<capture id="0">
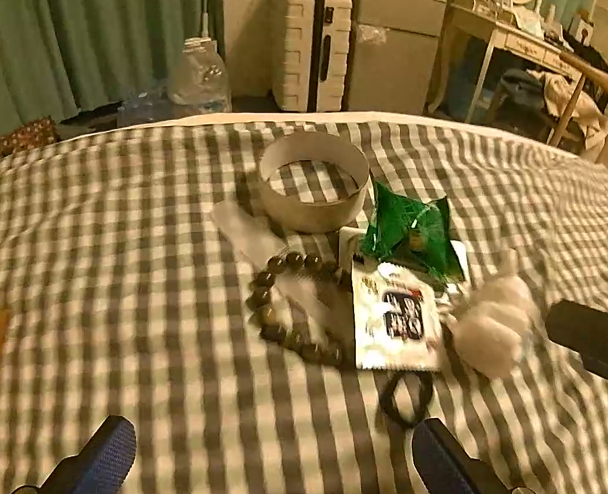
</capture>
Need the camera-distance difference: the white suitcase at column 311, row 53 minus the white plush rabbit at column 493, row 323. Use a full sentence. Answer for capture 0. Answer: The white suitcase at column 311, row 53 is more remote from the camera than the white plush rabbit at column 493, row 323 by 1.162 m.
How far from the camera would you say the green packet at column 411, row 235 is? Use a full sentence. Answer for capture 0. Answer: The green packet at column 411, row 235 has a depth from the camera of 0.213 m.
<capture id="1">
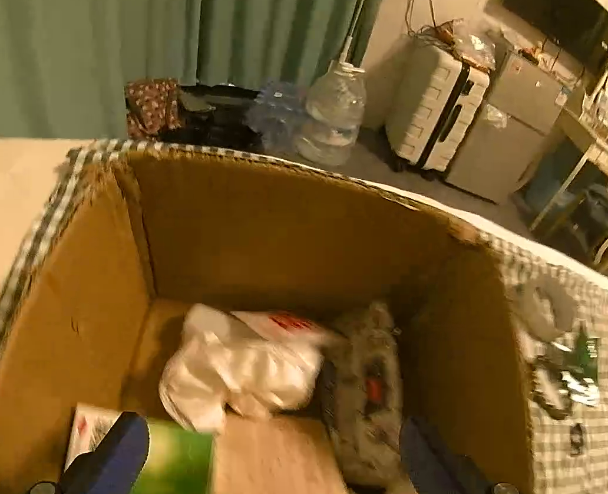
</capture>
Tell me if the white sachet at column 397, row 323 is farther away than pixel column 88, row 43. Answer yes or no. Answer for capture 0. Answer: No
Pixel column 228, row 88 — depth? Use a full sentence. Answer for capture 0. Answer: The photo places pixel column 228, row 88 at a depth of 1.349 m.
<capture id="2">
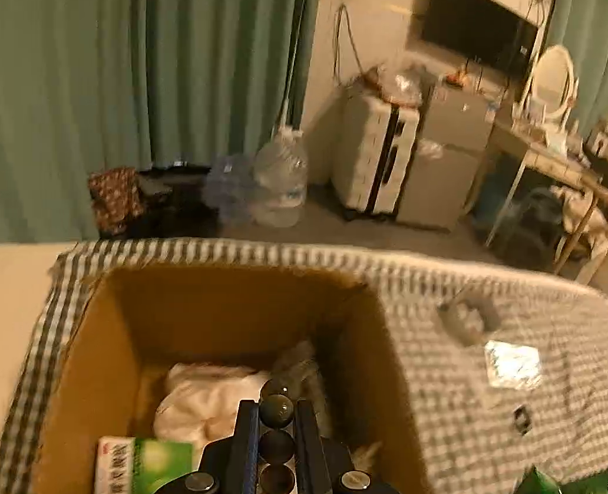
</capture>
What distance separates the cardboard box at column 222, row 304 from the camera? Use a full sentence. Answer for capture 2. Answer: The camera sees the cardboard box at column 222, row 304 at a depth of 0.299 m.
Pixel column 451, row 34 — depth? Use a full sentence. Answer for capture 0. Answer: Relative to the camera, pixel column 451, row 34 sits at a depth of 1.517 m.
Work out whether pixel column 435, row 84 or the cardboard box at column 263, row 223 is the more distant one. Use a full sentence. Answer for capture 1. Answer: Between pixel column 435, row 84 and the cardboard box at column 263, row 223, the more distant from the lens is pixel column 435, row 84.
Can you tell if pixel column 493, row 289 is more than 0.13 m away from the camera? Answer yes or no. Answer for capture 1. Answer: Yes
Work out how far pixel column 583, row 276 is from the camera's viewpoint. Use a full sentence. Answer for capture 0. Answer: From the look of it, pixel column 583, row 276 is 0.262 m from the camera.
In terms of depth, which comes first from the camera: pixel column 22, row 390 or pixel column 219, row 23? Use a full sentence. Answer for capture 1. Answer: Of pixel column 22, row 390 and pixel column 219, row 23, the shallower in depth is pixel column 22, row 390.
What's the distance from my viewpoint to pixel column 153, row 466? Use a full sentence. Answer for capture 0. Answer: The camera sees pixel column 153, row 466 at a depth of 0.145 m.
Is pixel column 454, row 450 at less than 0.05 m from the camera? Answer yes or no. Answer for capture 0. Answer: No
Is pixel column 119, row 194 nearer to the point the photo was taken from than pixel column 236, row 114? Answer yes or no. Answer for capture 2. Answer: Yes
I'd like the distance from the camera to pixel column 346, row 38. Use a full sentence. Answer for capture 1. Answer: Seen from the camera, pixel column 346, row 38 lies at a depth of 1.646 m.
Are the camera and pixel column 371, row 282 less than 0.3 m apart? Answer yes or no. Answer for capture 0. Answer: Yes
